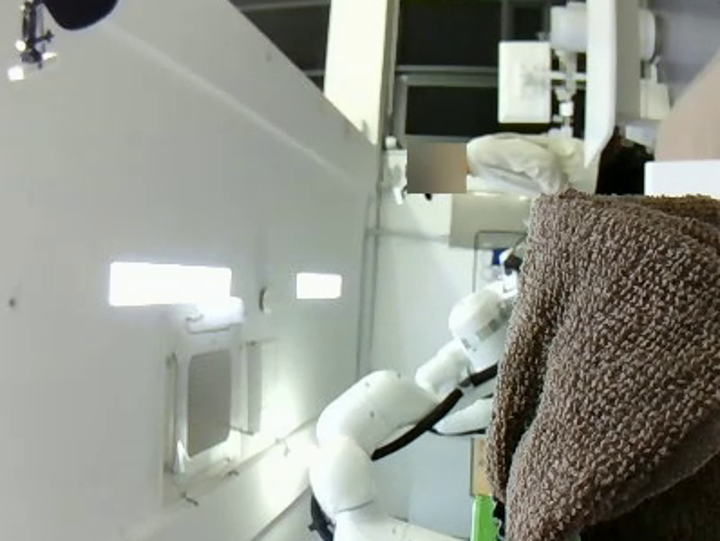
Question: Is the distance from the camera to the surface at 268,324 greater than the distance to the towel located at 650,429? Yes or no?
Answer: yes

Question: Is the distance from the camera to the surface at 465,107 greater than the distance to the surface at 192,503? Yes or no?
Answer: yes

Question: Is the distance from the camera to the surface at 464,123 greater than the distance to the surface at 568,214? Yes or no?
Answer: yes

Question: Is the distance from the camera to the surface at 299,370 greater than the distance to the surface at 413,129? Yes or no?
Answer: no

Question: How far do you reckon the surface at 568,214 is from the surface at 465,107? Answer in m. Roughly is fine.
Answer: 5.9 m

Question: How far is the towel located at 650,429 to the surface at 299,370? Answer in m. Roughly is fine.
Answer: 4.4 m

